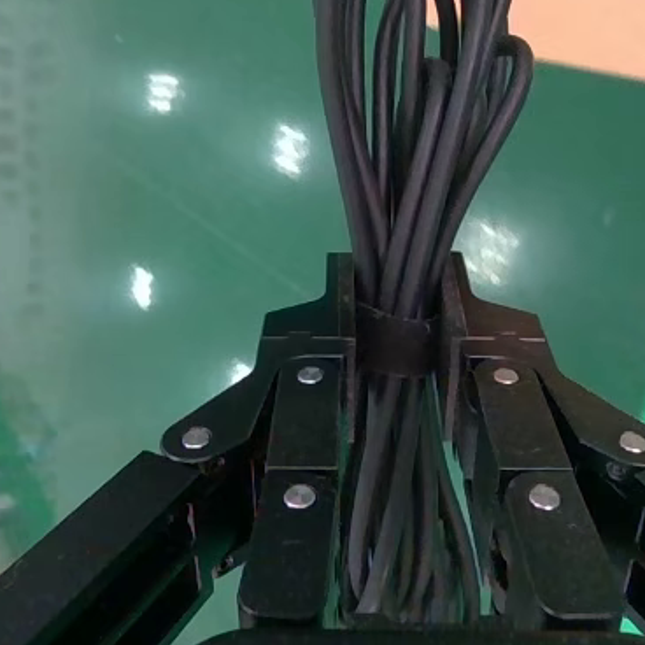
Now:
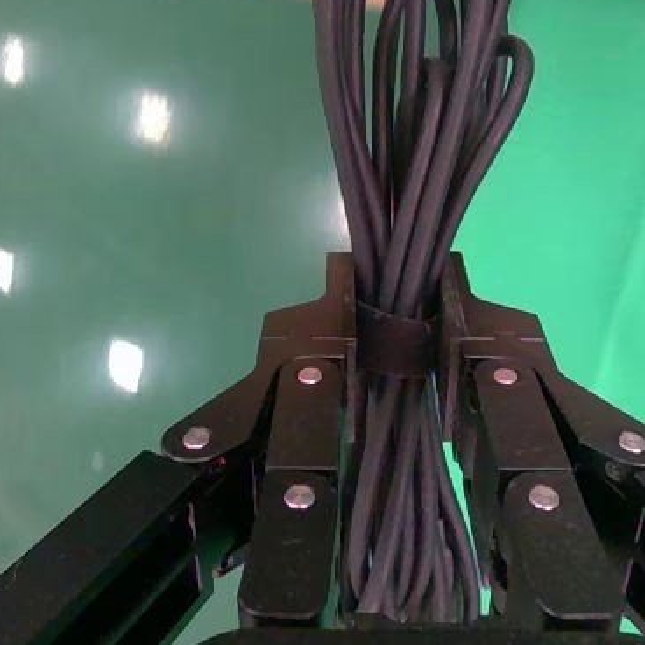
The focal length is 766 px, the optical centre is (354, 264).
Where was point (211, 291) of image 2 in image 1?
hidden
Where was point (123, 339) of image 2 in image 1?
hidden
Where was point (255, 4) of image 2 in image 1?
hidden
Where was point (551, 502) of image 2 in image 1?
on the gripper
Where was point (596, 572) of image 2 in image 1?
on the gripper
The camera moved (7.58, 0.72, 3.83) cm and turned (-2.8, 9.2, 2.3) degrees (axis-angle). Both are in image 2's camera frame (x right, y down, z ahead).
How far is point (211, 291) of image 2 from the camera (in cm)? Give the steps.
Same point in image 1: hidden, so can't triangulate
Estimated depth ≈ 55.5 cm
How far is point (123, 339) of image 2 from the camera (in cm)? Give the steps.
Same point in image 1: hidden, so can't triangulate
Estimated depth ≈ 64.2 cm
